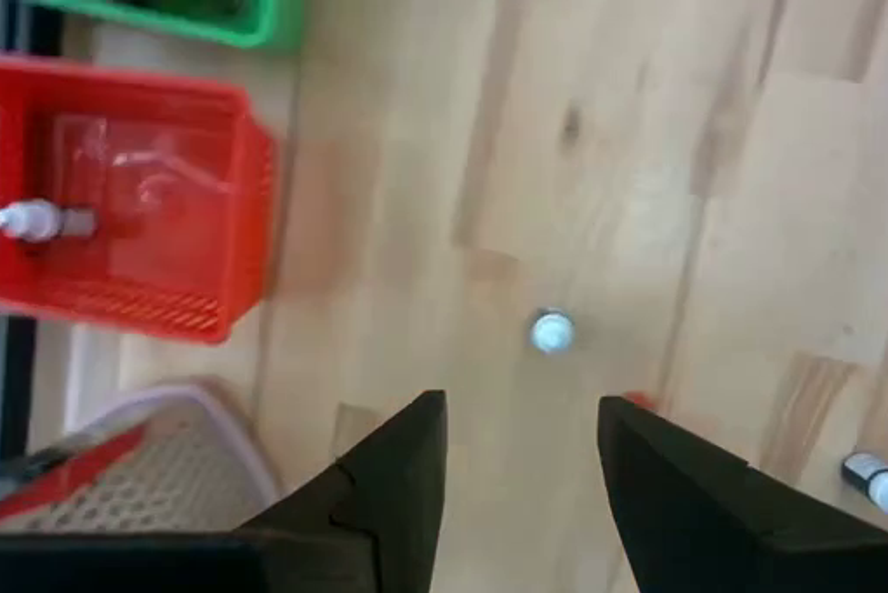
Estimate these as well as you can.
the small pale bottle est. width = 2.1 centimeters
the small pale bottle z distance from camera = 25.4 centimeters
